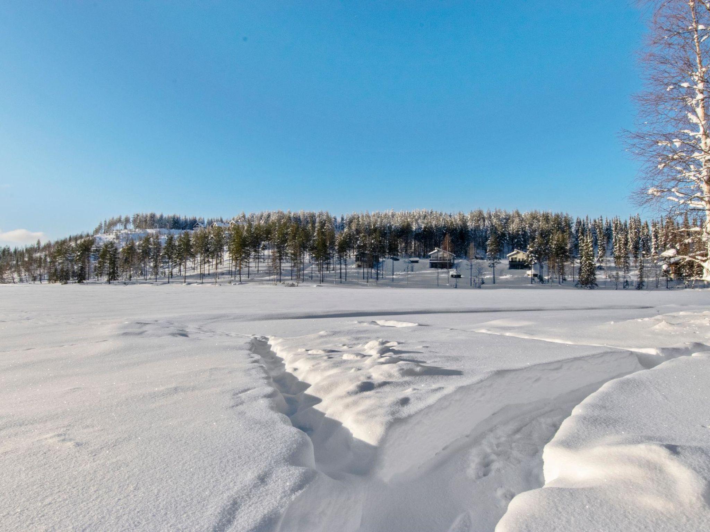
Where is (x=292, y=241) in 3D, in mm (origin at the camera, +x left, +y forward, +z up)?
(11773, 61281, 4573)

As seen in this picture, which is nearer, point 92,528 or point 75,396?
point 92,528

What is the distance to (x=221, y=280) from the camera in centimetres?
5734

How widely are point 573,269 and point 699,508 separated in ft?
239

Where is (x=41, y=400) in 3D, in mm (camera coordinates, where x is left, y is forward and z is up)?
(2698, 2818, -1159)

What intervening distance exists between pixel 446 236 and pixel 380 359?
254ft

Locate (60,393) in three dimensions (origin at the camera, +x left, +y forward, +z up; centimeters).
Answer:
(268, 298, -116)

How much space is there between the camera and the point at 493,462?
2.46 m

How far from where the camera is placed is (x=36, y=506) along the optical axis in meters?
1.46

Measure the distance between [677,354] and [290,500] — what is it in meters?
5.77

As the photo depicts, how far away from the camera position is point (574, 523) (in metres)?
1.49

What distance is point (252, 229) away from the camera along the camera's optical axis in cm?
6750

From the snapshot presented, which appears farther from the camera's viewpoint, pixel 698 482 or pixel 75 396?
pixel 75 396

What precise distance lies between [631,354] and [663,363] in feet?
1.46

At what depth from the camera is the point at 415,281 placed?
60.4m

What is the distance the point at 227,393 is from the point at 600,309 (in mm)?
13851

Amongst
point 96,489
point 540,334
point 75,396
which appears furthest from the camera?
point 540,334

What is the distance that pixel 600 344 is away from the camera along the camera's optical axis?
507cm

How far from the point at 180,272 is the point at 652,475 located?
7705 centimetres

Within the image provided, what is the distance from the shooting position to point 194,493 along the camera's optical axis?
5.21 ft

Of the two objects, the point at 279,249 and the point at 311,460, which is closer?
the point at 311,460

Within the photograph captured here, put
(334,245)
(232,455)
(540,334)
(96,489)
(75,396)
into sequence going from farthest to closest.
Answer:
(334,245) > (540,334) > (75,396) > (232,455) > (96,489)

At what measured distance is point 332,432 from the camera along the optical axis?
99.3 inches
